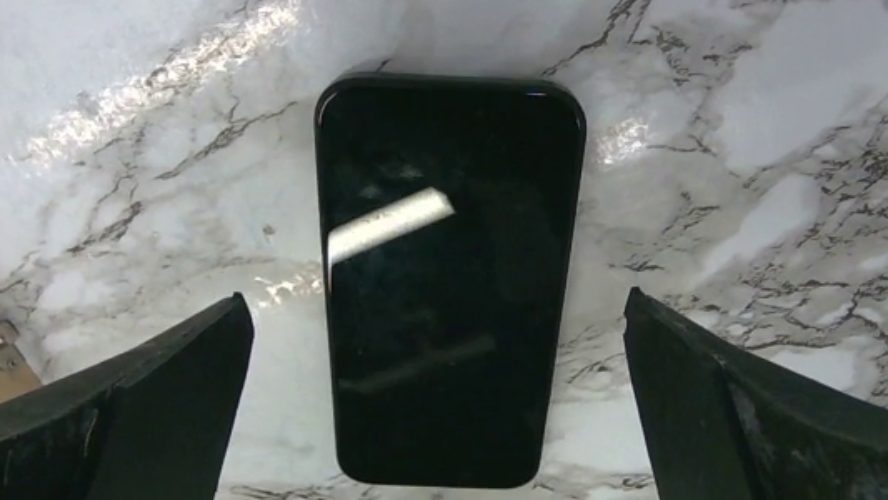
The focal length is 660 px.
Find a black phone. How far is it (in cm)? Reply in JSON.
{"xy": [447, 277], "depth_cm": 19.4}
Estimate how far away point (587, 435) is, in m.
0.23
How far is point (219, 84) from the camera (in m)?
0.18
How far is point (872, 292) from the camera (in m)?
0.21
